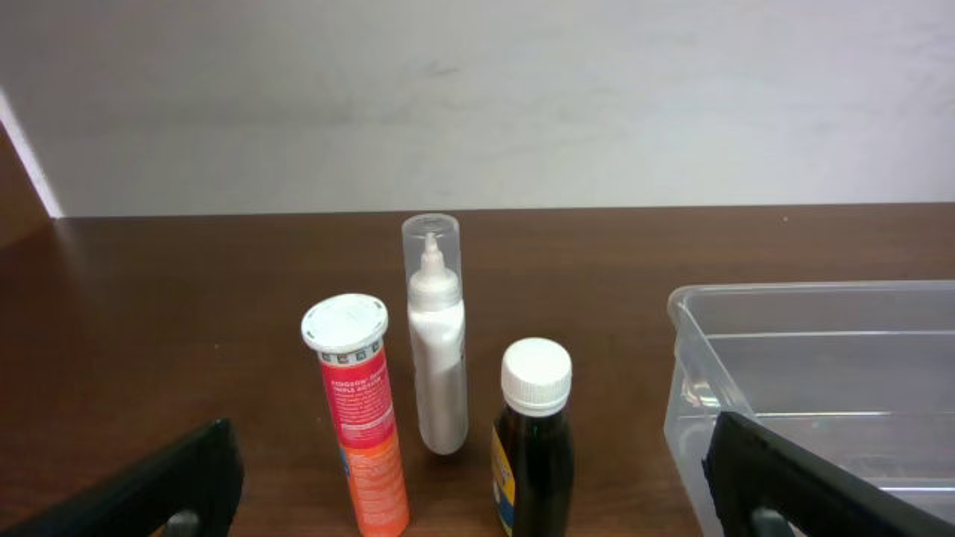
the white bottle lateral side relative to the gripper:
left
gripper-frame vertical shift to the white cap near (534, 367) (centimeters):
down by 5.3
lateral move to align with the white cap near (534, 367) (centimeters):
right by 2.4
